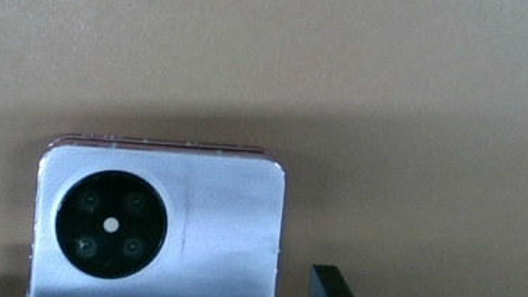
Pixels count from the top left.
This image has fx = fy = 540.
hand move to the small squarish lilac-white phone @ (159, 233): 0 cm right, 2 cm up and 2 cm back.
